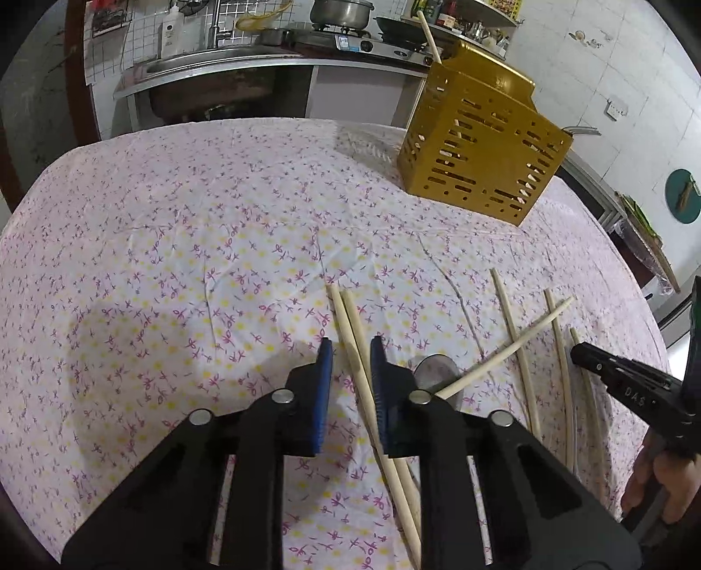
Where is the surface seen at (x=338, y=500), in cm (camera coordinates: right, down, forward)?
(-0.6, 10.6, 9.7)

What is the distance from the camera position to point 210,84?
1.885ft

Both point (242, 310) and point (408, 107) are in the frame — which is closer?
point (242, 310)

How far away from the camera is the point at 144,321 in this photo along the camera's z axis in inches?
4.85

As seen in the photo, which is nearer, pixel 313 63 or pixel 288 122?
pixel 288 122

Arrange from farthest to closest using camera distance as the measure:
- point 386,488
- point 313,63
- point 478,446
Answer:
point 313,63, point 386,488, point 478,446

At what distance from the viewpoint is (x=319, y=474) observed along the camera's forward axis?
104 millimetres

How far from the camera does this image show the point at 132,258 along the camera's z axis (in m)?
0.143

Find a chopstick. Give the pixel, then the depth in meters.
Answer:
(508, 350), 0.156 meters

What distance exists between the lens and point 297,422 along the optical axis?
65 millimetres

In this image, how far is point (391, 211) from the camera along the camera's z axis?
0.226 m

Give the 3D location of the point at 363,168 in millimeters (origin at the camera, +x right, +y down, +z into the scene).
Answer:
(14, -112, 258)

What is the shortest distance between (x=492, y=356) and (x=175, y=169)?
0.309m

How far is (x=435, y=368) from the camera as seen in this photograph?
14.8 centimetres

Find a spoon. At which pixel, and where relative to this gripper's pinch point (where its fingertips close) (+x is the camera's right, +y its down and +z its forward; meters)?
(432, 371), offset (0.048, 0.019, 0.016)

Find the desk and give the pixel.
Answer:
(175, 245)

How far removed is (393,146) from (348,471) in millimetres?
331

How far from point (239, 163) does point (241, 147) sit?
36 mm

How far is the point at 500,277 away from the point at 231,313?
206 mm

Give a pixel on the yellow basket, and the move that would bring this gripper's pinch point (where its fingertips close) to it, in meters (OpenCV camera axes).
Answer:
(477, 148), offset (0.117, -0.154, 0.077)

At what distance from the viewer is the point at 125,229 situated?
0.154 meters
